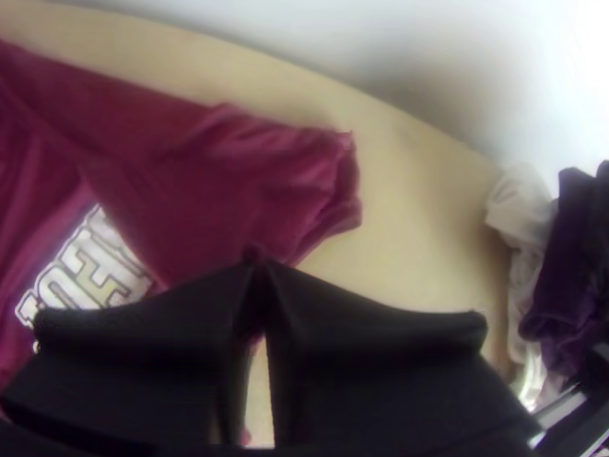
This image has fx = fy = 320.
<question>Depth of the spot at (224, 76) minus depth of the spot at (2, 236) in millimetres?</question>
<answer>137</answer>
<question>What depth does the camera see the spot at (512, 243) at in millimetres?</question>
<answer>296</answer>
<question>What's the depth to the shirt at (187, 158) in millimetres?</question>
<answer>260</answer>
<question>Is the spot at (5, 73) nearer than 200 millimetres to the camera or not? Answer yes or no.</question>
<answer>no</answer>
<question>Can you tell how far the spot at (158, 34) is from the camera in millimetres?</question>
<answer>338</answer>
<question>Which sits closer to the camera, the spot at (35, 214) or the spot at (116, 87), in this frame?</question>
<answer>spot at (35, 214)</answer>
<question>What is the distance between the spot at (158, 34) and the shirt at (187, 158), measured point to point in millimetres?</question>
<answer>235</answer>
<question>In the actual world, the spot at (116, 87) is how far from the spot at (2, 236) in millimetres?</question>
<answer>208</answer>
